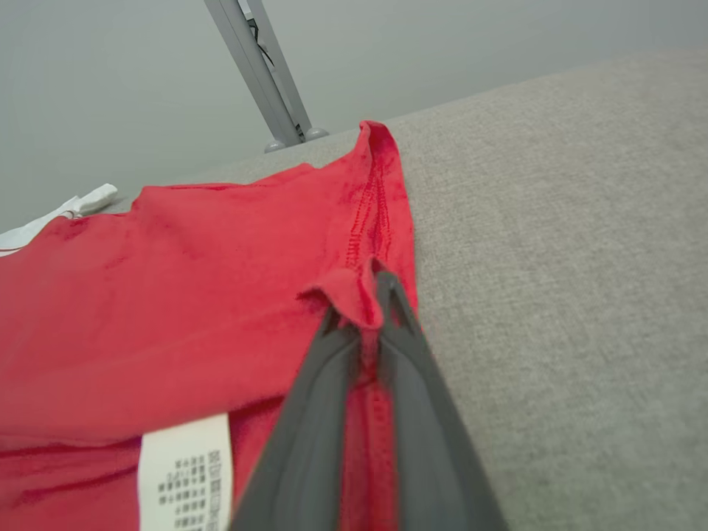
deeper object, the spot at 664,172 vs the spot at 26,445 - the spot at 664,172
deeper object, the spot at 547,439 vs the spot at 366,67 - the spot at 366,67
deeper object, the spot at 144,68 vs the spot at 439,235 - the spot at 144,68
